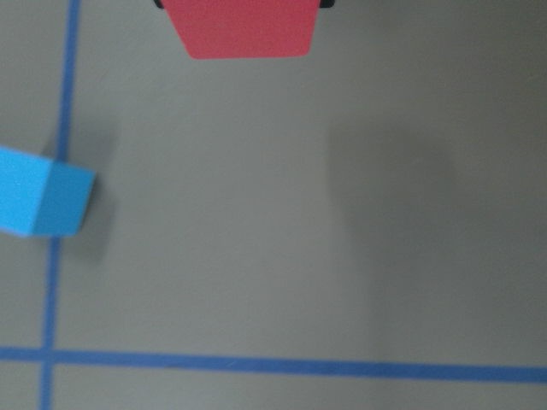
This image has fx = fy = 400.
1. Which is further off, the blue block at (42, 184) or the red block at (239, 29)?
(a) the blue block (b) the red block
(a)
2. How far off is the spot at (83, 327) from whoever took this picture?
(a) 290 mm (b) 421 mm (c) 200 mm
(a)
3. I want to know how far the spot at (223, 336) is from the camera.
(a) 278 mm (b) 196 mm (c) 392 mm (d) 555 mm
(a)
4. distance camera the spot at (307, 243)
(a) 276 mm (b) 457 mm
(a)
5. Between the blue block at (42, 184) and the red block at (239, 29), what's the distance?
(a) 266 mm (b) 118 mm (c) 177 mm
(c)
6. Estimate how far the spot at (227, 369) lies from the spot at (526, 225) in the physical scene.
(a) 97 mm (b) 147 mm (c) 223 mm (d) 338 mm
(c)
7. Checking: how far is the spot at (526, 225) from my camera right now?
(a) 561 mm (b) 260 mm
(b)
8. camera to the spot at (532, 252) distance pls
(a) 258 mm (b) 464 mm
(a)
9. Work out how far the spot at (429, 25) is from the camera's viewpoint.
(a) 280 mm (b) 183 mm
(a)
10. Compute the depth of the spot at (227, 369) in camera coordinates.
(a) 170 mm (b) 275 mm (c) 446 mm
(b)
